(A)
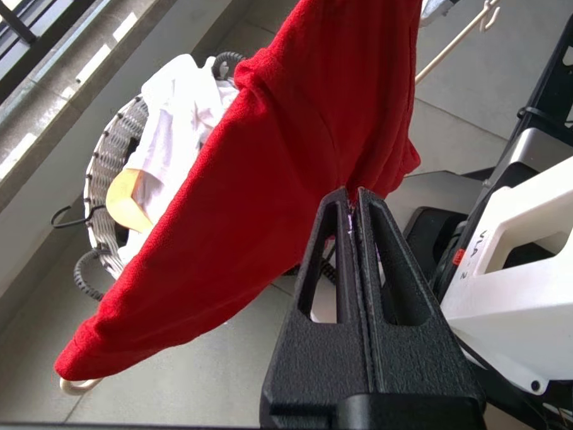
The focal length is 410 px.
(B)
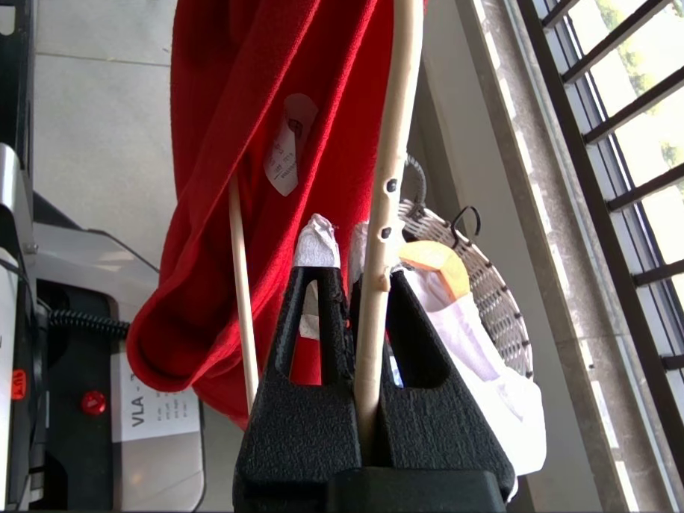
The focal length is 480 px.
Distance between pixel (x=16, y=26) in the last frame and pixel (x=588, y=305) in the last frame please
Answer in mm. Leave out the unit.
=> 854
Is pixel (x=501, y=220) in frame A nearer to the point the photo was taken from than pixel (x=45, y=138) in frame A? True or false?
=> True.
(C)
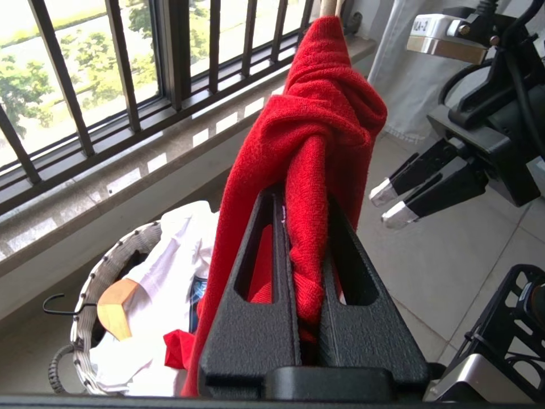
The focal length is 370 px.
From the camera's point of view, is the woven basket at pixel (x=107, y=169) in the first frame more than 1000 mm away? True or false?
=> False.
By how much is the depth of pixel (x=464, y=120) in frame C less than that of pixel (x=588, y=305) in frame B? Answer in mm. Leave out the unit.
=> 553
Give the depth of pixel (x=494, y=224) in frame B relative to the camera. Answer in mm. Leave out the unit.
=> 956
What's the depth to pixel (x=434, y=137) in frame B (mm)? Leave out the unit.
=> 1150
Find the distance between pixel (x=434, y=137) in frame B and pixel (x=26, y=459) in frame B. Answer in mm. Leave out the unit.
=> 1020
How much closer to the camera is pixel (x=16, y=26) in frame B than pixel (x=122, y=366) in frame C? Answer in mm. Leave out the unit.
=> 198
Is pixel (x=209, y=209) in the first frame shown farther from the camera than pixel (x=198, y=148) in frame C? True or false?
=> False.
